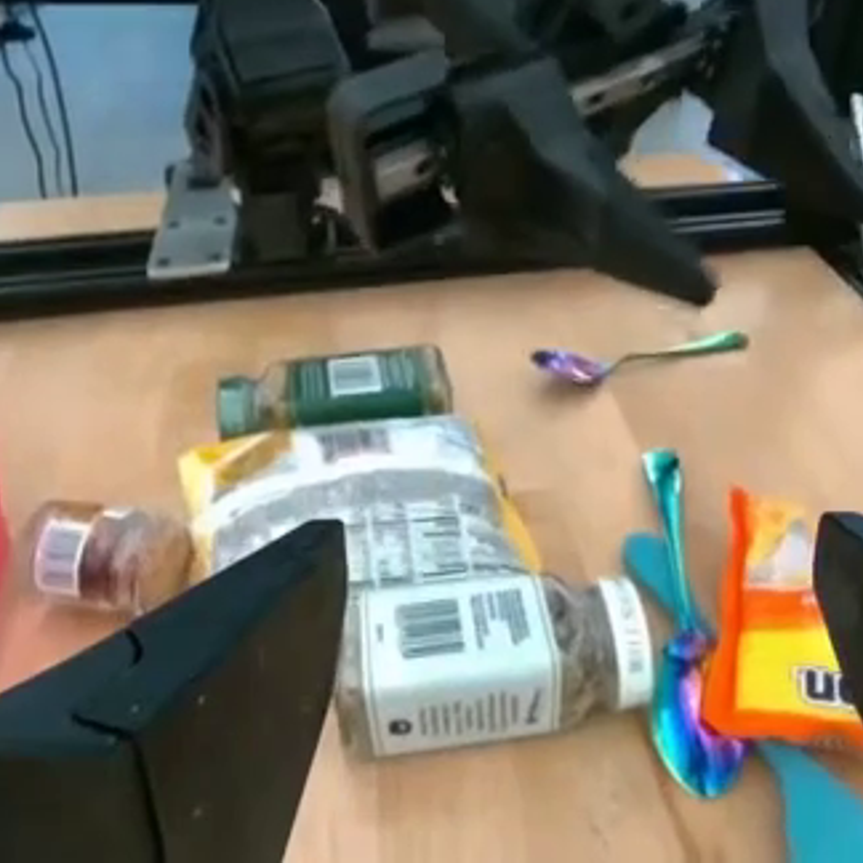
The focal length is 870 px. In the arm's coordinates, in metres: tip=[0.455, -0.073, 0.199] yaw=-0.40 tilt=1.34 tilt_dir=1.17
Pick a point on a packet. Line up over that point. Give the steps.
Packet: pixel (395, 478)
Spot straight below the gripper: below the image
Offset right in the image: about -0.051 m
Offset up in the image: about 0.187 m
Image right, in the arm's axes = (cos(yaw), sin(yaw)) = (cos(-0.40), sin(-0.40)) = (0.921, -0.389)
Image up, in the arm's axes = (-sin(yaw), cos(yaw)) = (0.389, 0.921)
Move = offset right * image right + offset up * image up = -0.051 * (0.921, -0.389) + 0.187 * (0.389, 0.921) = (0.026, 0.192) m
Target = tip + move = (0.455, -0.073) + (0.026, 0.192) = (0.481, 0.119) m
Distance to move = sqrt(0.026^2 + 0.192^2) = 0.194 m
Lined up before moving (within 0.02 m)? 0.194 >= 0.02, so no
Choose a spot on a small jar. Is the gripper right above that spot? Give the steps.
Small jar: pixel (110, 552)
Spot straight below the gripper: below the image
Offset right in the image: about -0.158 m
Offset up in the image: about 0.160 m
Image right, in the arm's axes = (cos(yaw), sin(yaw)) = (cos(-0.40), sin(-0.40)) = (0.921, -0.389)
Image up, in the arm's axes = (-sin(yaw), cos(yaw)) = (0.389, 0.921)
Move = offset right * image right + offset up * image up = -0.158 * (0.921, -0.389) + 0.160 * (0.389, 0.921) = (-0.083, 0.209) m
Target = tip + move = (0.455, -0.073) + (-0.083, 0.209) = (0.372, 0.136) m
Distance to move = sqrt((-0.083)^2 + 0.209^2) = 0.225 m
Lined up (within 0.02 m)? 0.225 >= 0.02, so no
